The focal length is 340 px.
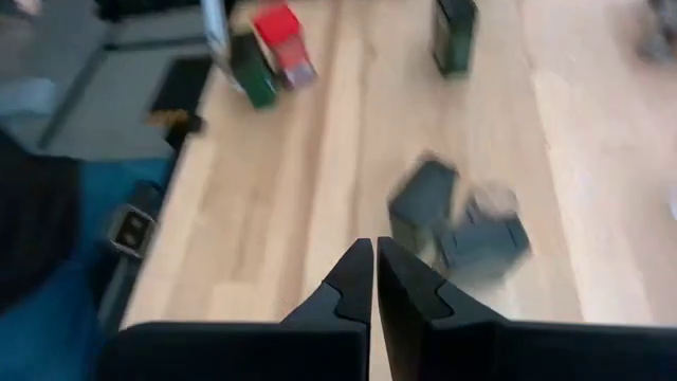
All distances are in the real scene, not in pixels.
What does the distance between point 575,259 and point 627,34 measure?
28.5cm

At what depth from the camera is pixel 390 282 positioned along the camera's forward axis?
0.263 ft

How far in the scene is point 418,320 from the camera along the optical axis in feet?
0.20

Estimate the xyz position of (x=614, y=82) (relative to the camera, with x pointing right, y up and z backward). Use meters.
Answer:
(0.291, 0.117, -0.360)

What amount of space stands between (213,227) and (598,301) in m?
0.37

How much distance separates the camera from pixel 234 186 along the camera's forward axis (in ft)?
1.30

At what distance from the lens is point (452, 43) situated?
36.6 cm

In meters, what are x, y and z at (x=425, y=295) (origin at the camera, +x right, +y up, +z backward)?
(0.017, -0.020, -0.067)

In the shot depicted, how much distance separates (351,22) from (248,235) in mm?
338

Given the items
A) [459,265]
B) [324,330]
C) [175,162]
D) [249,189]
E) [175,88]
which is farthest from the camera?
[175,88]

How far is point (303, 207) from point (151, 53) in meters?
2.29

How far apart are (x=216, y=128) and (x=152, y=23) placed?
2.40m

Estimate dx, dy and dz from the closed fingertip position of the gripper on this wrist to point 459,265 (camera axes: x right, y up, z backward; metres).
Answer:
(0.069, -0.031, -0.120)

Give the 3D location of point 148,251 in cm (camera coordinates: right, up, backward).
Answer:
(-21.3, -6.6, -37.7)

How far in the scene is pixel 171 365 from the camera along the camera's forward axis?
0.04 m

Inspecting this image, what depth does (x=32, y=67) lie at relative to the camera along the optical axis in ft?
7.24

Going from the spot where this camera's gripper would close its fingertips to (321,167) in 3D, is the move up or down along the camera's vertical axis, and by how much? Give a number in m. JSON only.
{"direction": "up", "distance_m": 0.045}

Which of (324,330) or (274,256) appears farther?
(274,256)

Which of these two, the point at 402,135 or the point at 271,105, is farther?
the point at 271,105

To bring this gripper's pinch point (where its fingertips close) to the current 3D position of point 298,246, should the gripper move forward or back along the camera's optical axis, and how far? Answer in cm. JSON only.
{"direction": "forward", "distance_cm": 23.8}

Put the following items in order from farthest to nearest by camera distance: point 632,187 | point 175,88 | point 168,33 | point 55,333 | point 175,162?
point 168,33 > point 175,88 > point 55,333 > point 175,162 > point 632,187

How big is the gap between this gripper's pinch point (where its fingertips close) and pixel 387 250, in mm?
16

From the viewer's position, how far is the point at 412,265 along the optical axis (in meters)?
0.08

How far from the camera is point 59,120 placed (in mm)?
2008

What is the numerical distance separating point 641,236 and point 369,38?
375 millimetres

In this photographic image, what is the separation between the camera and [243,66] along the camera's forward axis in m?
0.38

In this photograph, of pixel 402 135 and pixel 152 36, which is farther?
pixel 152 36
